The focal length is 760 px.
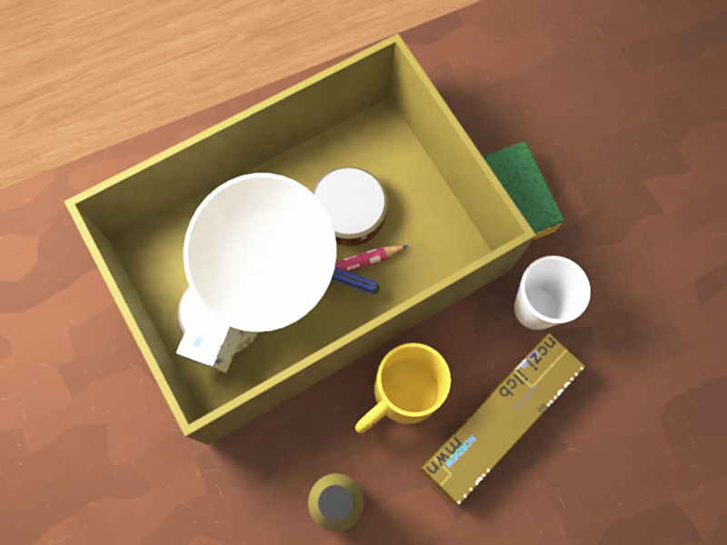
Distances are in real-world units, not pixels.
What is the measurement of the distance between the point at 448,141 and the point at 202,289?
0.30 m

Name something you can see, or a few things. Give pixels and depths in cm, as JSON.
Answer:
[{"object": "cup", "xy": [551, 293], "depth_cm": 84.2}, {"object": "box", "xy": [502, 419], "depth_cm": 77.4}, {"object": "bowl", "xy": [260, 252], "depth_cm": 75.5}, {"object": "can", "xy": [353, 204], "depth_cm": 83.5}]

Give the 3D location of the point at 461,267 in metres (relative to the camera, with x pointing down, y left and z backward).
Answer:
(-0.006, -0.109, -0.853)

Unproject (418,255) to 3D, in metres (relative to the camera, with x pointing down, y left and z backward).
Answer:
(-0.019, -0.062, -0.856)

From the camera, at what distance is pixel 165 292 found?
2.751 feet

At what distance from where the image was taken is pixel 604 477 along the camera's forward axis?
2.608 ft

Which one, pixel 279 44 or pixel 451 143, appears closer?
pixel 451 143

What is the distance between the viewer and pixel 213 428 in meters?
0.72

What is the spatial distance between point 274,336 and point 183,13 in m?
1.29

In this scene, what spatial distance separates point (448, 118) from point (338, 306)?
9.20 inches

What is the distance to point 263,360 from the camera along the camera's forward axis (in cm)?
81.9

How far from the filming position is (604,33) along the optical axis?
3.106ft

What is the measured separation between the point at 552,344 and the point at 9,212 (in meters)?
0.62

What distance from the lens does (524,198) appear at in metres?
0.84

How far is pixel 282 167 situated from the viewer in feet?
2.90

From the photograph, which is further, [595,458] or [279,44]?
[279,44]

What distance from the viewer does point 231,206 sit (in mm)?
732
